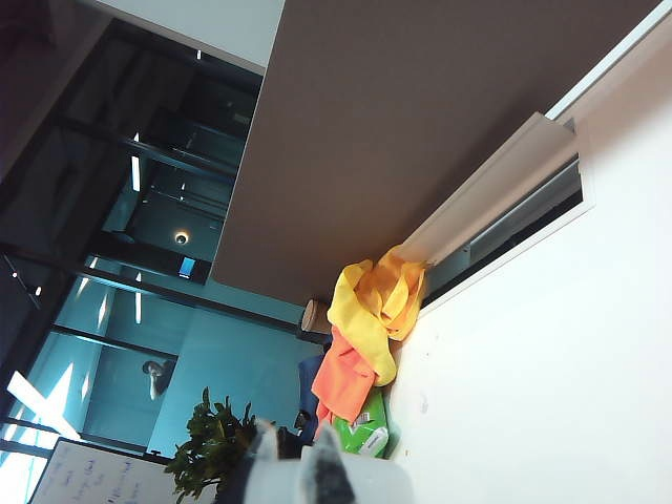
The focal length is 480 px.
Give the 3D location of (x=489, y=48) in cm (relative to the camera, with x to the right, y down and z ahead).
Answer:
(15.1, -20.7, 49.2)

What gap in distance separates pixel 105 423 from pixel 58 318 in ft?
3.707

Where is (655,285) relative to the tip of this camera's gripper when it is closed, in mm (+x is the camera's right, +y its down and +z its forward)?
(253, -10, 277)

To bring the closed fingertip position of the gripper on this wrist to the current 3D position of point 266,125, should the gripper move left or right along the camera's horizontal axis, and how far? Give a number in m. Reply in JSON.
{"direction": "left", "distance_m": 0.091}

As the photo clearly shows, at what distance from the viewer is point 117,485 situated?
6.604 feet

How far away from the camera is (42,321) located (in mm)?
4153

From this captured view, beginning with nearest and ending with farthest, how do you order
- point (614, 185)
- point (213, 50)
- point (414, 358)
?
point (614, 185)
point (414, 358)
point (213, 50)

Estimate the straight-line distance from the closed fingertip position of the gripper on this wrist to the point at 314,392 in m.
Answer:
0.750

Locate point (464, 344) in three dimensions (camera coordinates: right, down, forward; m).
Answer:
(0.157, 0.121, 0.611)

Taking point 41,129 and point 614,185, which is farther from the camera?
point 41,129

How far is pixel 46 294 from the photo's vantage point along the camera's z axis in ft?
13.888

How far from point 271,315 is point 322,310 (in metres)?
2.159

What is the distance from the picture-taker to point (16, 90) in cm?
309.5

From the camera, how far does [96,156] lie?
452.3 centimetres

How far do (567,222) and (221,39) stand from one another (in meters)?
1.741

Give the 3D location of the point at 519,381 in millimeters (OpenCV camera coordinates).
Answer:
(182, 134, 491)

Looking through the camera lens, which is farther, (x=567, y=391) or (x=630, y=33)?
(x=630, y=33)

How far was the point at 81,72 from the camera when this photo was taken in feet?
10.939

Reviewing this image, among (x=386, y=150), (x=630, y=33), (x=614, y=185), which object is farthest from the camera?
(x=386, y=150)

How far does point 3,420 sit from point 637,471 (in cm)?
481.2

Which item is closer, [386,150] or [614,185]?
[614,185]

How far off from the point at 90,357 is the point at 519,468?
4898mm

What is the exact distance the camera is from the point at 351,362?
2.679 feet

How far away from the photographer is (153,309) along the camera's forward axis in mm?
4823

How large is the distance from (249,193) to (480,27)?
0.433m

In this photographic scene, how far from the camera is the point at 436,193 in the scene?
2.319ft

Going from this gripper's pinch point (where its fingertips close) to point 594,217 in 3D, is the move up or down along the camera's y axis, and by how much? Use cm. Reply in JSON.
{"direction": "up", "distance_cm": 6.8}
